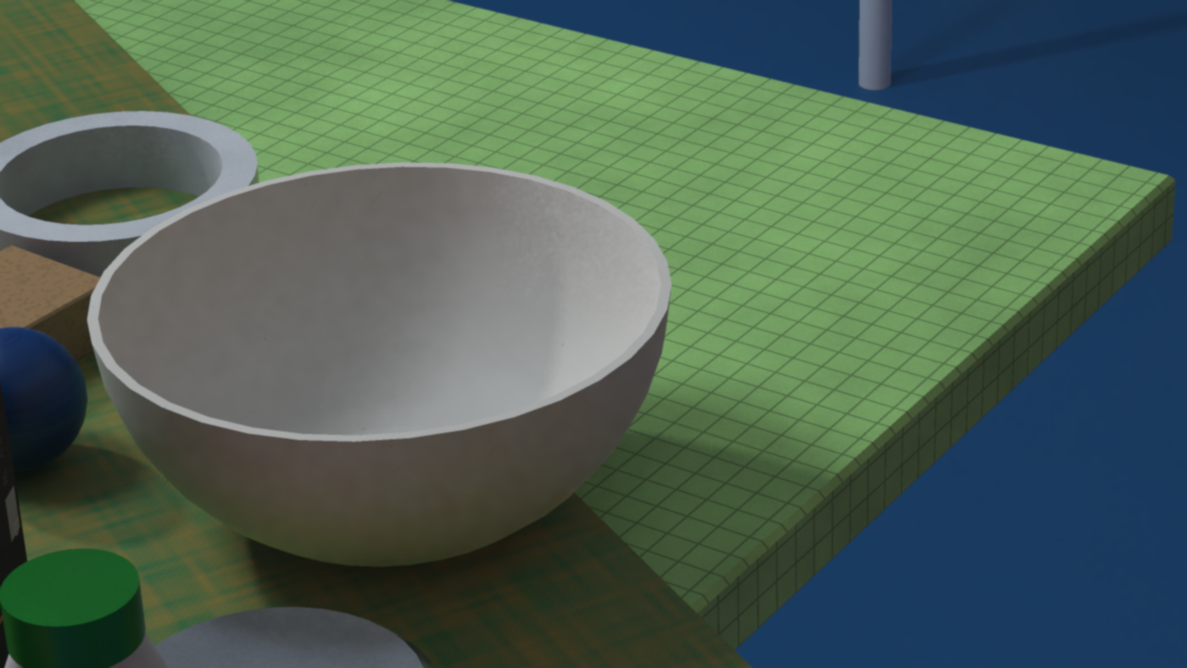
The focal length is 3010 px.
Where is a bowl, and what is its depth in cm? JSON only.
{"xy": [383, 352], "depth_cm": 91.6}
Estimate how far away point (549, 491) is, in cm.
81.1
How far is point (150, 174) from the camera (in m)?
1.056
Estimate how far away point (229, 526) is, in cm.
82.4
